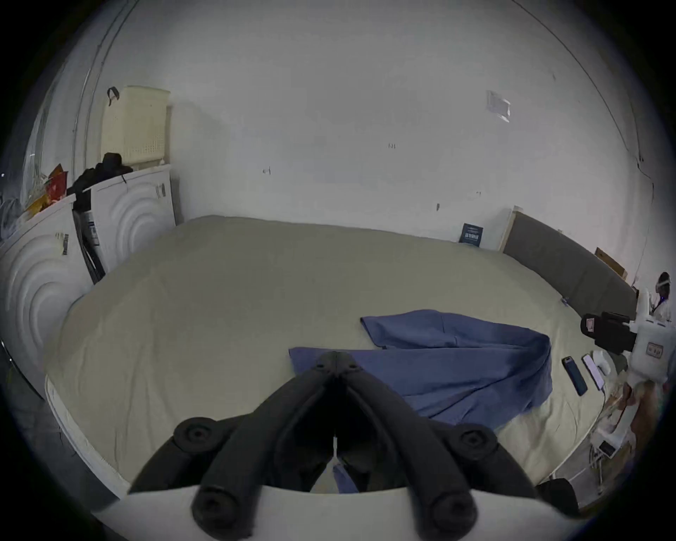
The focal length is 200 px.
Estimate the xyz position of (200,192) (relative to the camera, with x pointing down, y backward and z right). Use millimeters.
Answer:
(-487, -979, -855)

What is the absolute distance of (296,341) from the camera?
0.364 meters

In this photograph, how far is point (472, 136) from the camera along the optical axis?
2.674 feet

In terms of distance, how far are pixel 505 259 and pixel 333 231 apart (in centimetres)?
104.3

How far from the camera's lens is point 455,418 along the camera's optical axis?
233mm

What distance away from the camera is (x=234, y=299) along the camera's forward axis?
1.434 feet

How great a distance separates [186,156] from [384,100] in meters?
1.191

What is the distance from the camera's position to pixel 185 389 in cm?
22.7

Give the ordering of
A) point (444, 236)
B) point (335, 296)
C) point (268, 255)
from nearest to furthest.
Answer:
point (335, 296) → point (268, 255) → point (444, 236)

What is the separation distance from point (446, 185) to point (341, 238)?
716 mm

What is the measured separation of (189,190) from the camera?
3.164 ft

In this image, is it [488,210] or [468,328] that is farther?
[488,210]

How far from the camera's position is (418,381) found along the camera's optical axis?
11.69 inches

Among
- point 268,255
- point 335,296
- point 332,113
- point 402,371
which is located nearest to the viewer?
point 402,371

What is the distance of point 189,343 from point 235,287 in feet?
0.651

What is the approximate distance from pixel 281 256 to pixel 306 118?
750 millimetres

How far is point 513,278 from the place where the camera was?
71.2 centimetres

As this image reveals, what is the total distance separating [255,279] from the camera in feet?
1.699

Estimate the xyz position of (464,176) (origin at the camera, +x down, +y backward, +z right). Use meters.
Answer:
(-0.559, -0.946, 0.745)

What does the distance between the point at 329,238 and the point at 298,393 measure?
0.799 metres

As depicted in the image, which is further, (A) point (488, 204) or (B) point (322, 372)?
(A) point (488, 204)

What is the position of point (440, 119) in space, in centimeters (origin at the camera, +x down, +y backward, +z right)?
(-82.8, -78.9, 55.8)

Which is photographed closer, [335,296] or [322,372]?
[322,372]
